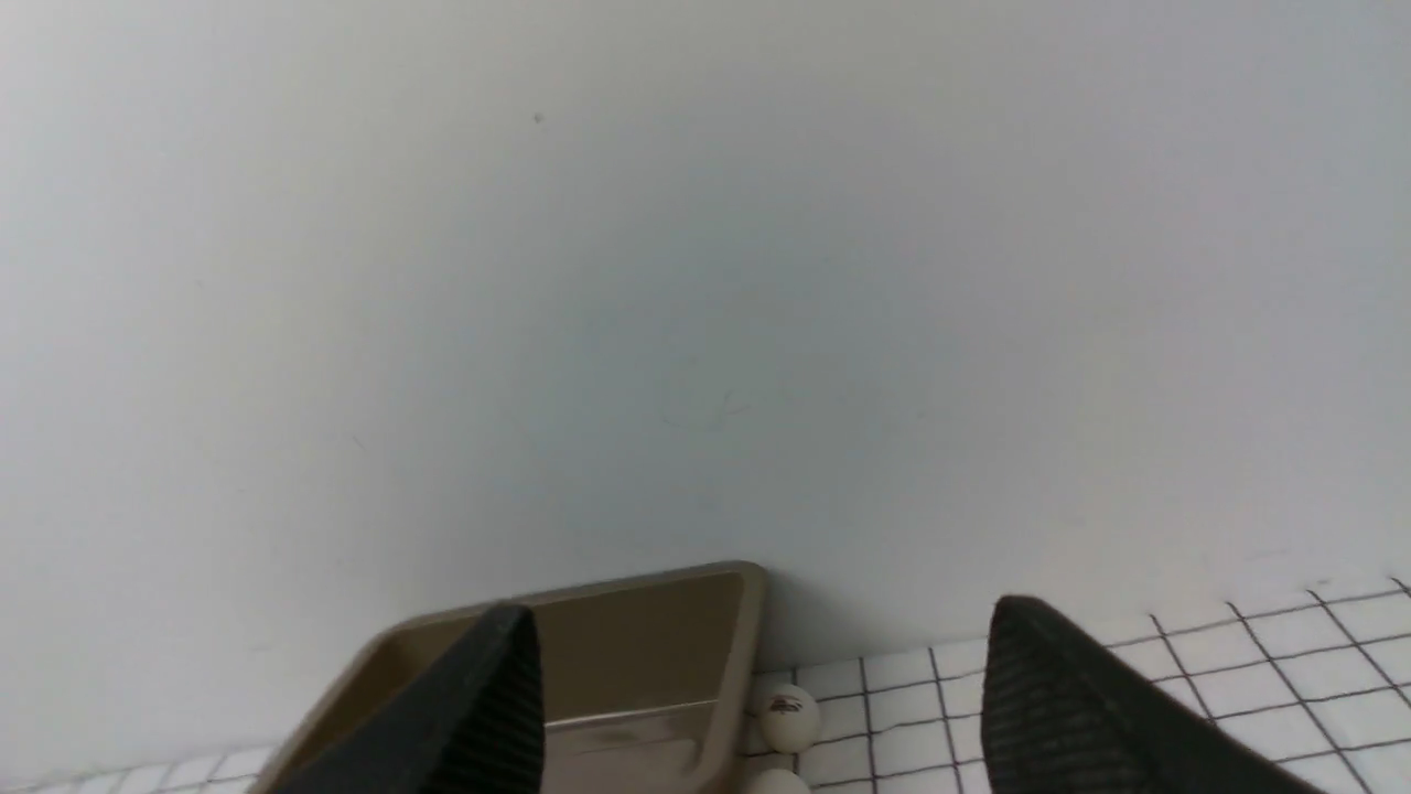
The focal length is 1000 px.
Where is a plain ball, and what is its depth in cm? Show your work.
Location: (790, 720)
Edge pixels: (789, 685), (789, 752)
Apparent span = 752 − 685 = 67 px
Actual span ≈ 4.0 cm
Depth = focal length × actual span ÷ apparent span = 1000 × 4.0 ÷ 67 = 59.7 cm
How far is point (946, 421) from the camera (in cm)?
62.4
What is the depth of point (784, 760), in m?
0.623
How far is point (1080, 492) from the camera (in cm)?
63.3
